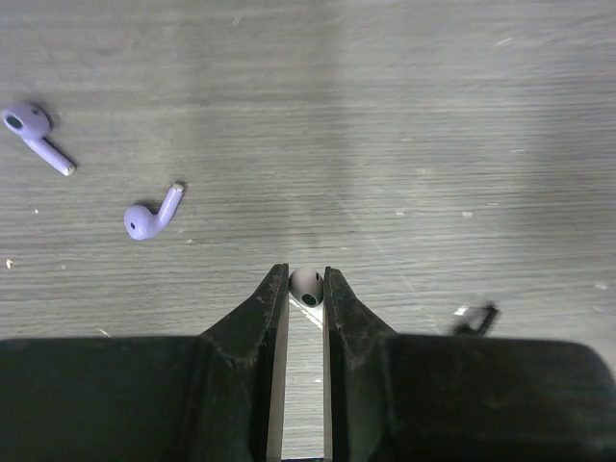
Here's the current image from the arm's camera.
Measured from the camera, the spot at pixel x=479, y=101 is 168 mm away.
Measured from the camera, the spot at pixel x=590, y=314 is 217 mm away.
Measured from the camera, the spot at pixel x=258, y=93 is 162 mm away.
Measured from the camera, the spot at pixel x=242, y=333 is 83 mm away.
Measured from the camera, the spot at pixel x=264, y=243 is 189 mm away.
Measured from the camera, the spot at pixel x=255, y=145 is 171 mm away.
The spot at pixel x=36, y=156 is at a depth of 168 mm.
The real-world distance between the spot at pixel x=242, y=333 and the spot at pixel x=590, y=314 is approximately 224 mm.
